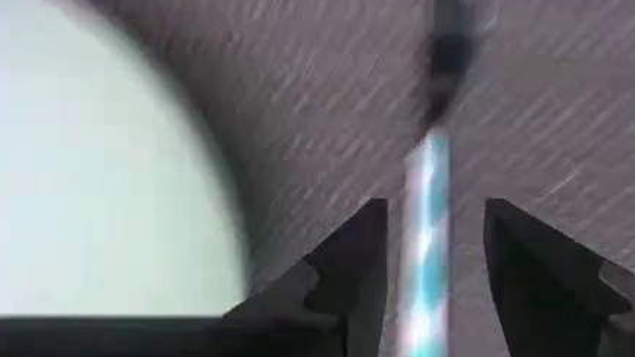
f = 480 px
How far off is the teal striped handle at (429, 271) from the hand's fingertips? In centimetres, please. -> 7.7
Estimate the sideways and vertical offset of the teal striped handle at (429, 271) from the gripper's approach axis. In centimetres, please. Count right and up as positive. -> 0.5, -5.5
